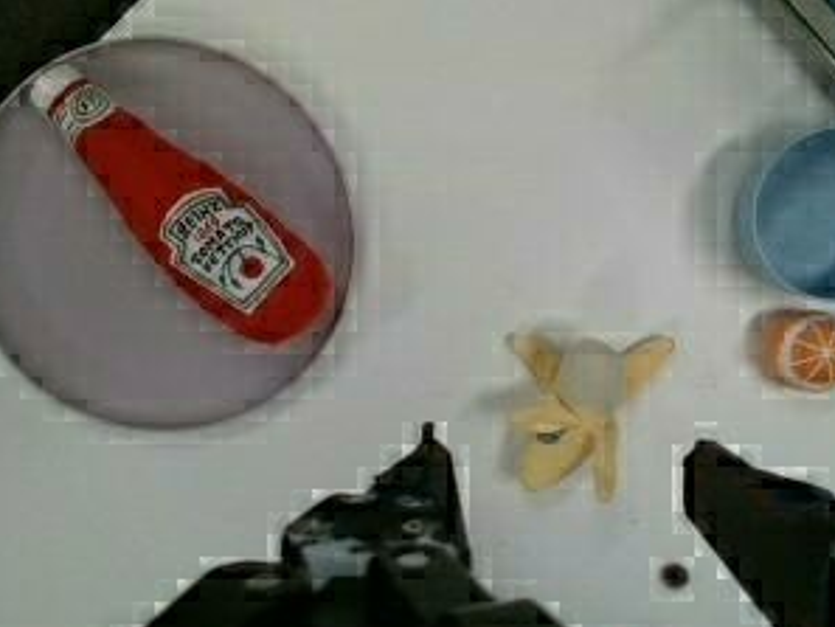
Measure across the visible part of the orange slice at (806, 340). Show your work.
True size ≈ 4.9 cm
Endpoints: (806, 310), (806, 389)
Size in pixels = 389 − 310 = 79 px
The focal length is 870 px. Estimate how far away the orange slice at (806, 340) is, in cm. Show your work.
Depth = focal length × true size / size in pixels = 870 × 4.9 / 79 = 54.0 cm
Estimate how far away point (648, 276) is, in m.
0.558
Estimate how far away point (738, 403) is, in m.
0.561
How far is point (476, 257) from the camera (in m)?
0.556
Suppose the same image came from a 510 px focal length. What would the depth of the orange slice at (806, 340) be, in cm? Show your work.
Depth = focal length × true size / size in pixels = 510 × 4.9 / 79 = 31.6 cm
